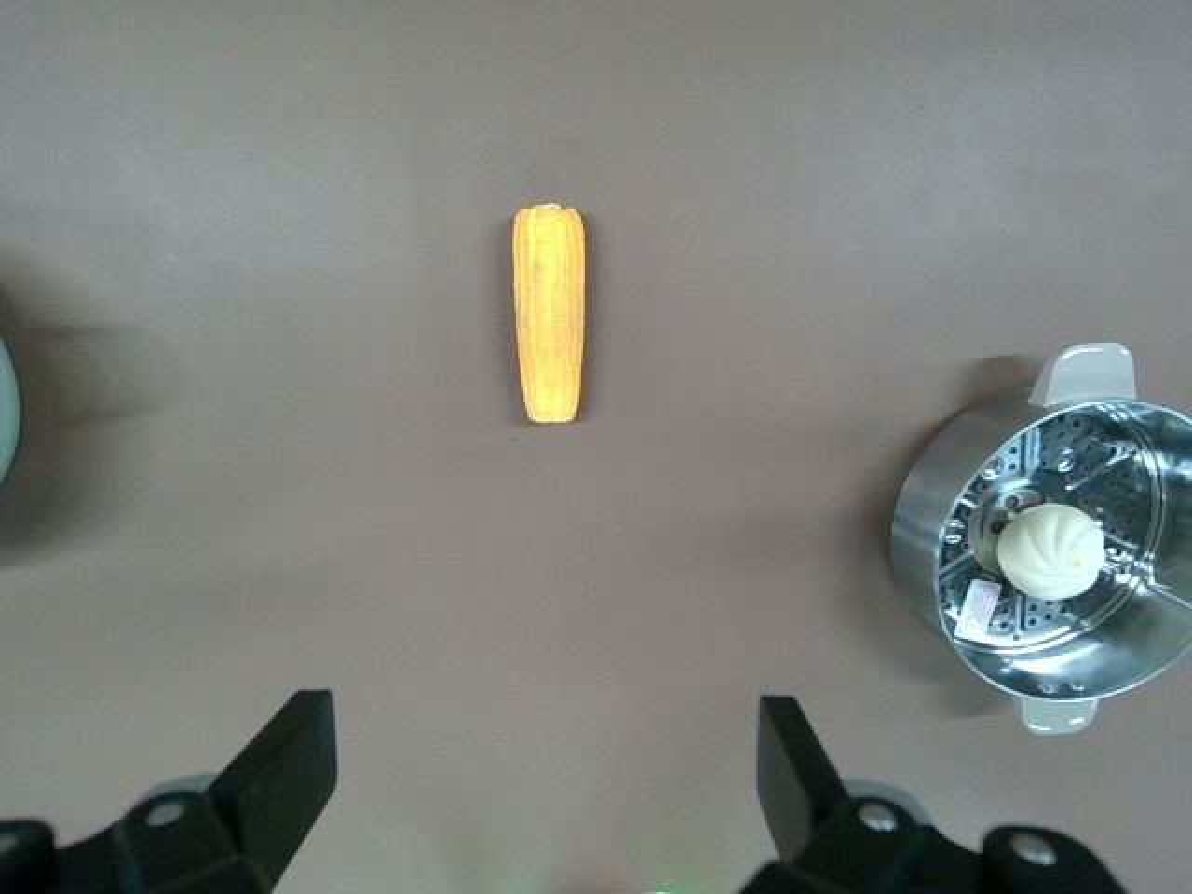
Quick check: width of the corn? Round it.
Answer: 5 centimeters
How long is the corn in reality? Round it.
Answer: 15 centimeters
